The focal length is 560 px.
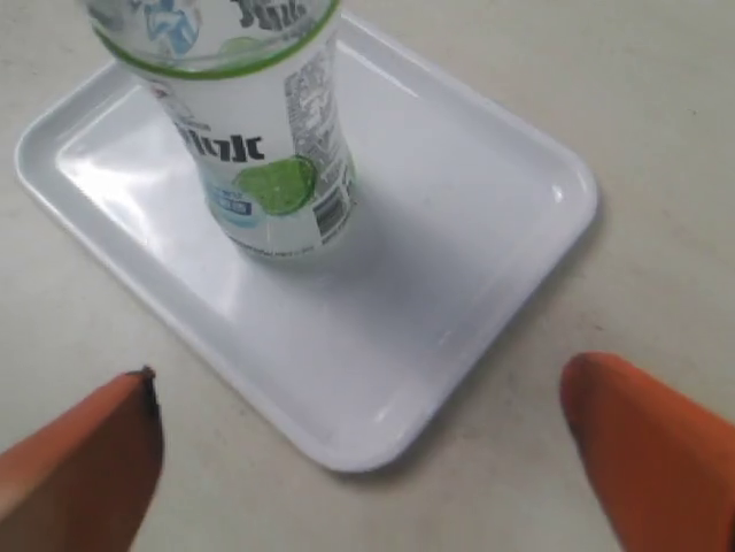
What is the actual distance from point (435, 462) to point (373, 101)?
18.8 cm

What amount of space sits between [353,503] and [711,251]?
202 millimetres

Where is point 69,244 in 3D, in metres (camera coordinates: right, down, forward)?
(-0.150, -0.005, 0.290)

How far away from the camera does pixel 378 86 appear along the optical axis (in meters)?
0.317

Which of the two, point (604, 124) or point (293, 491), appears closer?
point (293, 491)

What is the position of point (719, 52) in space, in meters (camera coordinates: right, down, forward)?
(0.197, -0.112, 0.319)

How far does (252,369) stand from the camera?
256 millimetres

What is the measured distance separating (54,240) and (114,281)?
0.041 metres

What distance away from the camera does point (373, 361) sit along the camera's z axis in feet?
0.841

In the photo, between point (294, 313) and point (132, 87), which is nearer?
point (294, 313)

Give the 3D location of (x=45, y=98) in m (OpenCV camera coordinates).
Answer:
(-0.184, -0.089, 0.329)

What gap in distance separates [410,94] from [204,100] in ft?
0.571

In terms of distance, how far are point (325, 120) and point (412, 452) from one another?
14.3 cm

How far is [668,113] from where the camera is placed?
0.997 feet

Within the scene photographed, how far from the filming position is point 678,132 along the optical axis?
29.9 cm

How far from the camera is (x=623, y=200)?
28.5cm

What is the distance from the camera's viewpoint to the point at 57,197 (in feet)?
0.977

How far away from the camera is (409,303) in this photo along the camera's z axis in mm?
266

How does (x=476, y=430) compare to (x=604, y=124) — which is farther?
(x=604, y=124)

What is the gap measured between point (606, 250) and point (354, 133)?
0.141m

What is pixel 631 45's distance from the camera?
324mm
